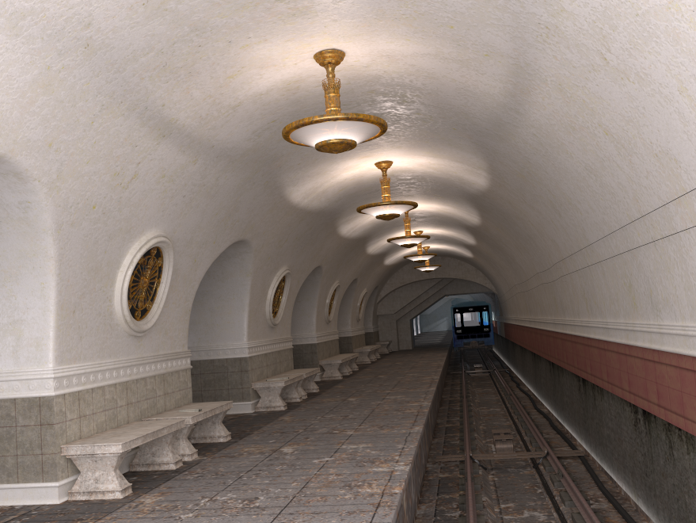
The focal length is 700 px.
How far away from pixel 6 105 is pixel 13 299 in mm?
2275

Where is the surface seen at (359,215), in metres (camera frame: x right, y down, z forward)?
(0.25, -1.01, 15.68)

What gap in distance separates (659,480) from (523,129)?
13.2 feet

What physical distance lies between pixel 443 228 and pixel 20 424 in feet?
49.4

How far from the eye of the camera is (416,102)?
8210 millimetres

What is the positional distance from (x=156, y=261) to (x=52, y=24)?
3967mm

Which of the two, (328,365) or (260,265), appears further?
(328,365)

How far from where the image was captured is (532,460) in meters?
11.9

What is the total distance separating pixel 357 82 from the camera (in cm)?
760

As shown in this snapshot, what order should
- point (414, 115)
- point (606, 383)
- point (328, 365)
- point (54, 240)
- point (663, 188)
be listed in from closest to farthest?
point (663, 188) < point (54, 240) < point (414, 115) < point (606, 383) < point (328, 365)

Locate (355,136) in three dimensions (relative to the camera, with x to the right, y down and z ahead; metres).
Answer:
(0.07, -1.16, 6.54)

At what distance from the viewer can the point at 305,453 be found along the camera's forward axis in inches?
313

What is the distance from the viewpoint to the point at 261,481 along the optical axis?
6653 mm

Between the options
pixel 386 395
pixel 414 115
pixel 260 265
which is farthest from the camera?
pixel 386 395

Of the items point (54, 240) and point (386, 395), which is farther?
point (386, 395)

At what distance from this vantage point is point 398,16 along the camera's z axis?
584 centimetres

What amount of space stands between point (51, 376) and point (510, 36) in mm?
4959

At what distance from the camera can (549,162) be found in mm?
7913

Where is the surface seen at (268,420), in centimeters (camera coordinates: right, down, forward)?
(-125, 251, 1105)

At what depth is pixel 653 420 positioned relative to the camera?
7.52 metres

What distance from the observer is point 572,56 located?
16.9 ft

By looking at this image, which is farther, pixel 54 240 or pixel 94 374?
pixel 94 374

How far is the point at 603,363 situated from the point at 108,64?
7.24 m
